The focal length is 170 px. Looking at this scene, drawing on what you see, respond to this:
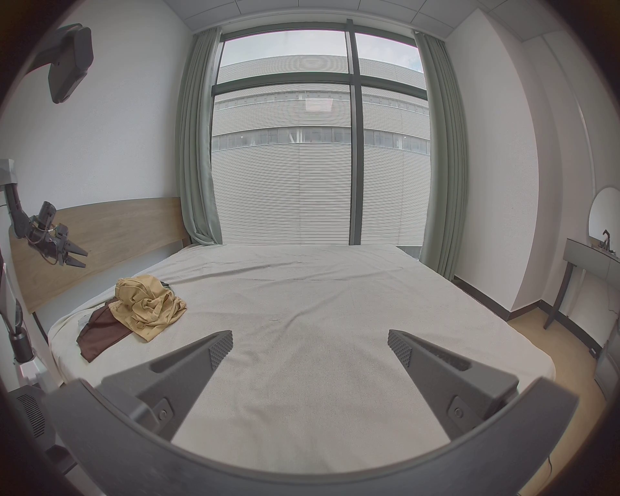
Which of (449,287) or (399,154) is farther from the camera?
(399,154)

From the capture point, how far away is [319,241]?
5.218 feet

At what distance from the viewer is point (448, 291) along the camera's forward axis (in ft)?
2.091

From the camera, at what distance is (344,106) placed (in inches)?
49.98

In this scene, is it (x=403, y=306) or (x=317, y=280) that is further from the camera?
(x=317, y=280)

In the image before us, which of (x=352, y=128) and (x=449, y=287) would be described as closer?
(x=449, y=287)

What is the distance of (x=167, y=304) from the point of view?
19.20 inches

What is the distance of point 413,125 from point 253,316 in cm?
193.1

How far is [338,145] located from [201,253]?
1.511 meters

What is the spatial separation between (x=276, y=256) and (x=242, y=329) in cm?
70.9

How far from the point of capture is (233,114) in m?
1.251

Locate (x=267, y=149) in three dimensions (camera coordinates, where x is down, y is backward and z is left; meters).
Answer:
(-0.891, -1.357, 0.384)

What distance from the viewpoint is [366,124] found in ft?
4.037

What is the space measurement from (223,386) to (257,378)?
0.082 meters

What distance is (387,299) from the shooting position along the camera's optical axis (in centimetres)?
62.0

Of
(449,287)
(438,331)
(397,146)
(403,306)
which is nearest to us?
(438,331)

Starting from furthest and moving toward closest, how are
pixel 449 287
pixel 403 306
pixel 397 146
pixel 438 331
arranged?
1. pixel 397 146
2. pixel 449 287
3. pixel 403 306
4. pixel 438 331

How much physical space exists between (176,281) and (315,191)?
1266 mm

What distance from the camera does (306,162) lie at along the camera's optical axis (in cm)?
140.6

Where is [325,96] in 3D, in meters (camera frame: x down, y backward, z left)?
(-1.423, -1.238, -0.152)

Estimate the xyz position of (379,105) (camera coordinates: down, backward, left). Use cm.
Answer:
(-130.8, -117.8, -64.2)

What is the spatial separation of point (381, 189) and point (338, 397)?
1.492 metres

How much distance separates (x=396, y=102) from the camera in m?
1.155
